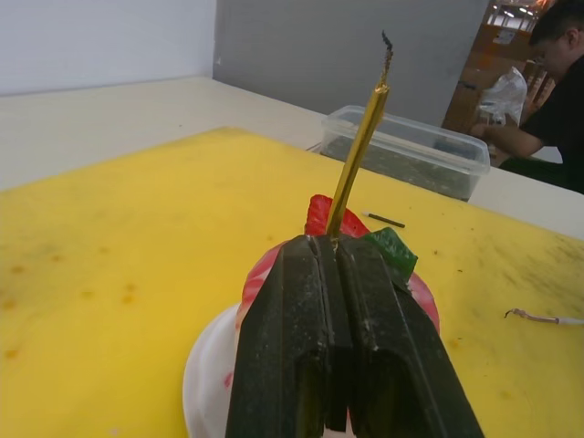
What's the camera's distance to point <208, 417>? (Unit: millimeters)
147 millimeters
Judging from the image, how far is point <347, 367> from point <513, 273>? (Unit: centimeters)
29.7 centimeters
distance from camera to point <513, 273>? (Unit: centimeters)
29.9 centimeters
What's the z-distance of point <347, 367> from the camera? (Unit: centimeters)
6.0 centimeters
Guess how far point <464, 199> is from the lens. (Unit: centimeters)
41.3 centimeters
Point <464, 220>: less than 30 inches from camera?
Yep
